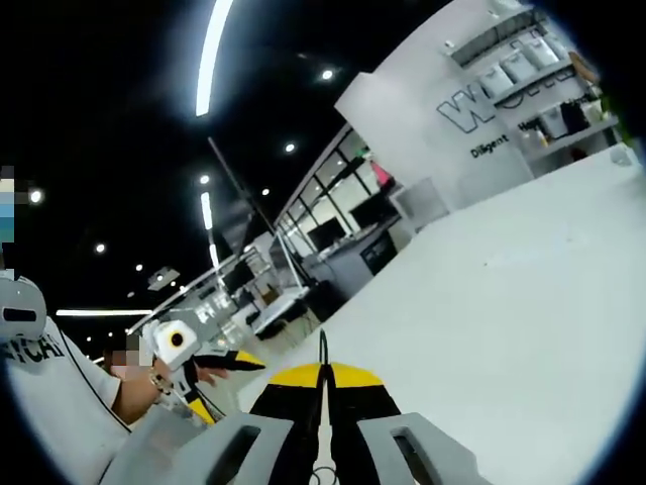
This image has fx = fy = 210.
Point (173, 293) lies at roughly 4.7 meters from the camera.
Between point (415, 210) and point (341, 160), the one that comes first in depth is point (415, 210).
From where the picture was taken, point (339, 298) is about 2.7 meters away.
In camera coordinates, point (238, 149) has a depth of 2.7 meters.
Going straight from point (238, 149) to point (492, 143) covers 3.2 meters.
